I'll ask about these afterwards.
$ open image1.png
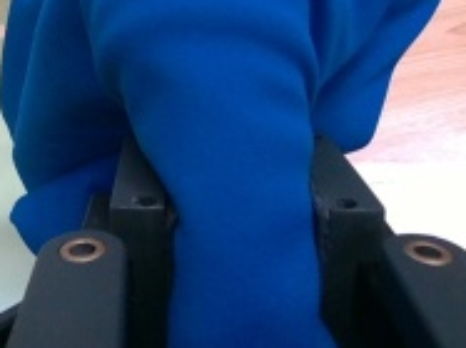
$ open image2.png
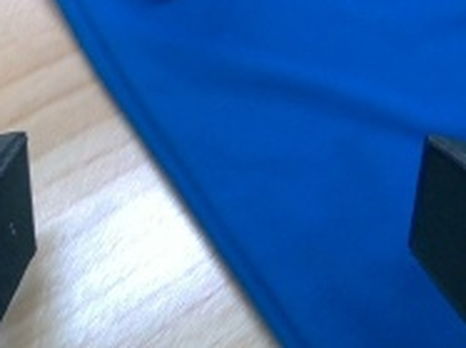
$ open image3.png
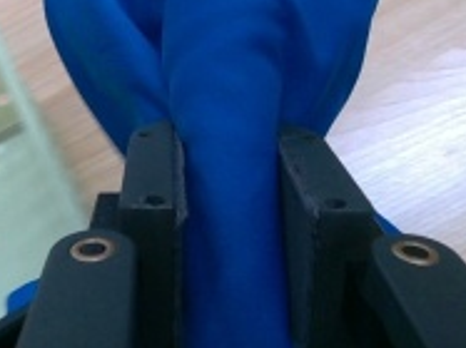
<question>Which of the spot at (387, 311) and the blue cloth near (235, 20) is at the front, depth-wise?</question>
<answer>The spot at (387, 311).</answer>
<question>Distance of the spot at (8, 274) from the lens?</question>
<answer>268 mm.</answer>
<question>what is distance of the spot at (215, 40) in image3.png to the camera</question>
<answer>105 mm.</answer>
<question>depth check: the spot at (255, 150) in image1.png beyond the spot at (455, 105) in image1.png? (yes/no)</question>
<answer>No.</answer>
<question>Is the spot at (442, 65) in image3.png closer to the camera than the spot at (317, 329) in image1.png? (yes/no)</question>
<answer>No.</answer>
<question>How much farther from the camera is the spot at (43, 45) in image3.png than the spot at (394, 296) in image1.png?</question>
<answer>248 mm.</answer>
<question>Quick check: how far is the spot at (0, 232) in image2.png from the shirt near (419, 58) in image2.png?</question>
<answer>123 mm.</answer>
